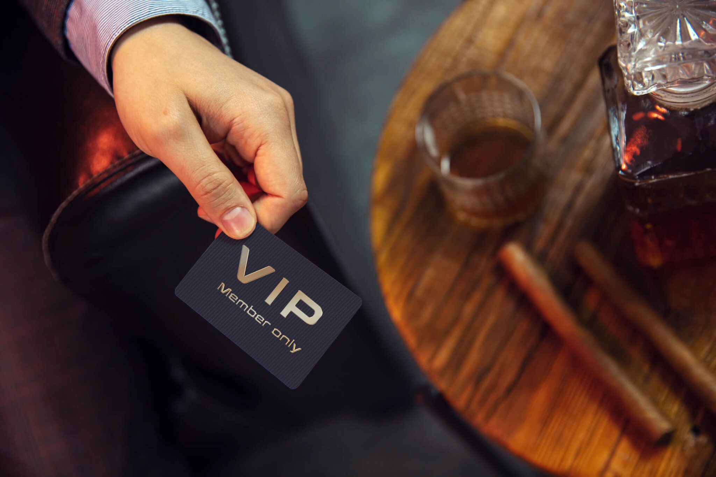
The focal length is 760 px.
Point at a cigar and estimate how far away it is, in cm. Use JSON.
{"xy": [584, 342], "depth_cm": 49.1}
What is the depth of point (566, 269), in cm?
52.1
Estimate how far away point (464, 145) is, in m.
0.558
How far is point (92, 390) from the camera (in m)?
0.628
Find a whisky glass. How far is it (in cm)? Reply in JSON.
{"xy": [484, 146], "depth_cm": 55.4}
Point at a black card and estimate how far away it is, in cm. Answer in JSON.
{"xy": [269, 302], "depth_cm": 35.0}
